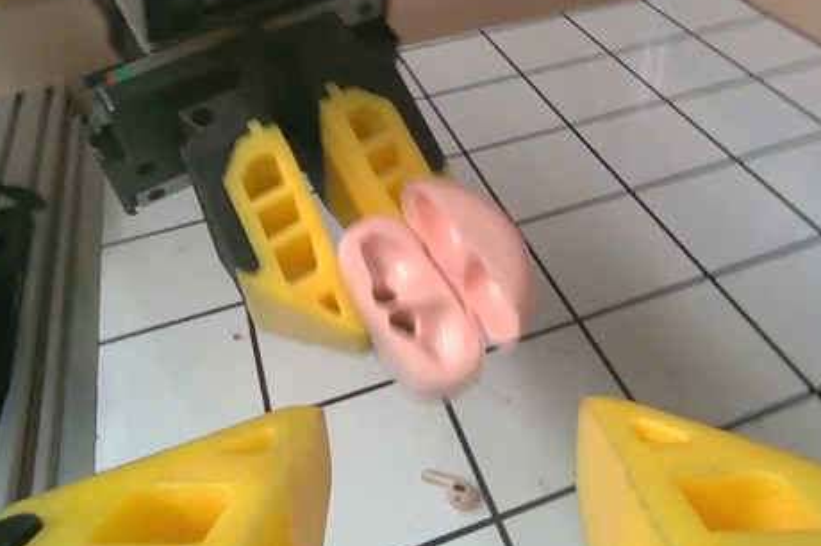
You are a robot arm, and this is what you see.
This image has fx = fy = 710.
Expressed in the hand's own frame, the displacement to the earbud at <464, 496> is one centimetre right, twenty-four centimetres down and eighteen centimetres forward.
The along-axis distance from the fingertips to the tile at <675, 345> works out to twenty-eight centimetres.
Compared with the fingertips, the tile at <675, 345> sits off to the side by fifteen centimetres right.
